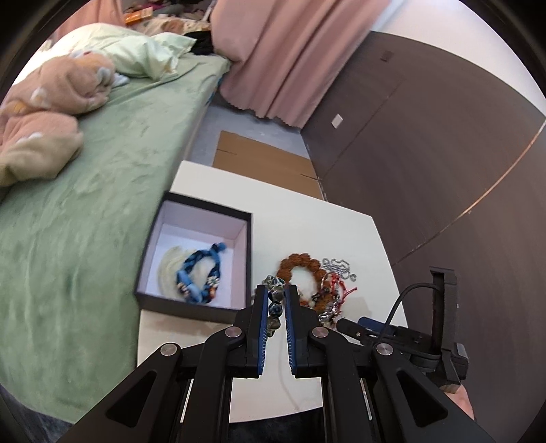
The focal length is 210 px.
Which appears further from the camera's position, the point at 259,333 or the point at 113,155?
the point at 113,155

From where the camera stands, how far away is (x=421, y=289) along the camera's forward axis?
1.988 ft

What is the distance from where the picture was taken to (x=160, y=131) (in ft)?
1.107

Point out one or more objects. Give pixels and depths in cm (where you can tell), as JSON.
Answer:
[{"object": "green bed", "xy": [85, 204]}, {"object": "blue braided bracelet", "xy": [201, 272]}, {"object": "pink curtain", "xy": [289, 50]}, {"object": "dark panelled wall", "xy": [443, 153], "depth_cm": 56.5}, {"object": "dark glassy bead bracelet", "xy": [275, 308]}, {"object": "black box", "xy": [207, 209], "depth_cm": 22.6}]

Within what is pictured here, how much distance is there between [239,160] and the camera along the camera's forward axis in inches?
43.98

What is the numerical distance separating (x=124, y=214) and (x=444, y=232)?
85.9 cm

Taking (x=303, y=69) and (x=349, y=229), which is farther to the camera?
(x=303, y=69)

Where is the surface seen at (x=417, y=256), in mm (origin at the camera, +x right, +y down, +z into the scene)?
(535, 75, 652)

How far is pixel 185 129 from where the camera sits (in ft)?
1.288

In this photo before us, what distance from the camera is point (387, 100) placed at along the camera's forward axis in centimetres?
82.9

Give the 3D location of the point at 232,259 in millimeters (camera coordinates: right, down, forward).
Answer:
(-52, 29, 258)

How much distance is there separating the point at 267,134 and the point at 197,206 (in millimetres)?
1434

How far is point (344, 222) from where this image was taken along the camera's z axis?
0.418 m

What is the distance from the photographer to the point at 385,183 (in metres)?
0.844

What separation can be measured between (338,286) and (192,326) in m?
0.220

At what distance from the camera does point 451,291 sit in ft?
0.475

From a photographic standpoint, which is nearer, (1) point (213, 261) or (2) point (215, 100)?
(1) point (213, 261)

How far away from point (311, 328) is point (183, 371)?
0.056m
